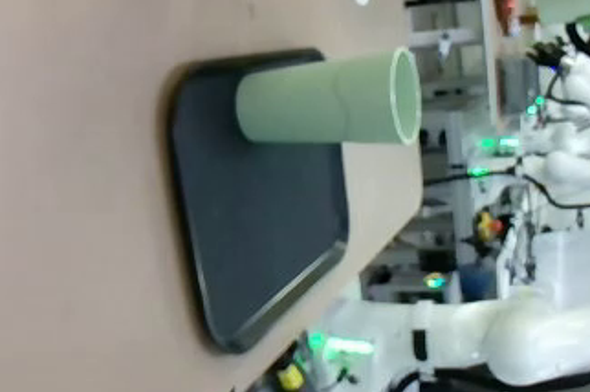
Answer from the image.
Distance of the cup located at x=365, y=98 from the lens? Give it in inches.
I'd estimate 22in.
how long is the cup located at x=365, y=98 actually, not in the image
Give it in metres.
Somewhere around 0.17m.
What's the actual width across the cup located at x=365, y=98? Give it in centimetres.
The cup located at x=365, y=98: about 7cm.
